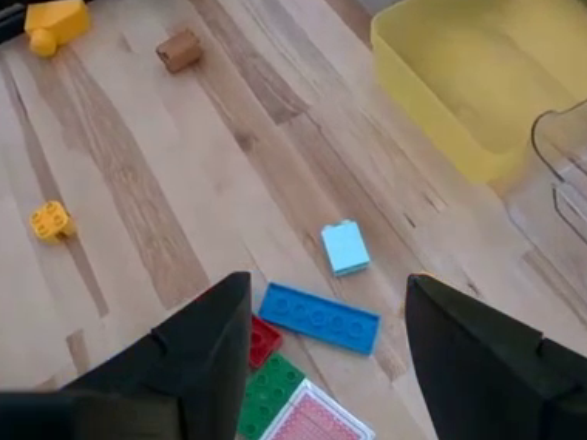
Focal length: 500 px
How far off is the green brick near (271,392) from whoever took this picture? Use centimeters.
~38.4 centimeters
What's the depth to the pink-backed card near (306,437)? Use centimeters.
~36.9 centimeters
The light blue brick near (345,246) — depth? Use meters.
~0.432 meters
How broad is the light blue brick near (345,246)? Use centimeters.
~3.3 centimeters
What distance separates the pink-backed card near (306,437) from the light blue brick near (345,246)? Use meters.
~0.155 meters
